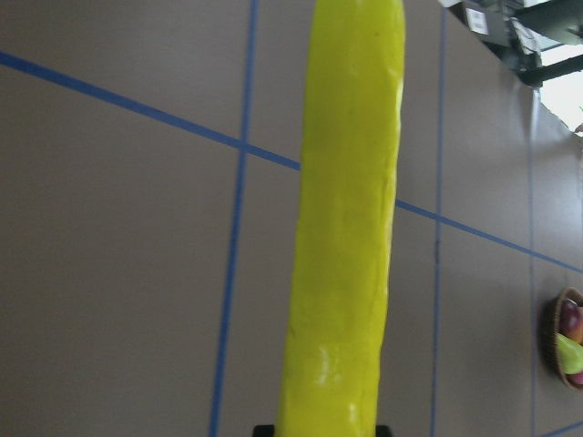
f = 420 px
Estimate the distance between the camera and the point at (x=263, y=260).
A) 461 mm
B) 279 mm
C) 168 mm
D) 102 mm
A) 461 mm
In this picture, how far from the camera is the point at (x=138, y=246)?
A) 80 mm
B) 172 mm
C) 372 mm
C) 372 mm
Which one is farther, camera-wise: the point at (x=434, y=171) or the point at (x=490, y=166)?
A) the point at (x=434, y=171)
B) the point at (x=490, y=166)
B) the point at (x=490, y=166)
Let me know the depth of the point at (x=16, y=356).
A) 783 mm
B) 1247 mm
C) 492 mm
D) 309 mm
D) 309 mm
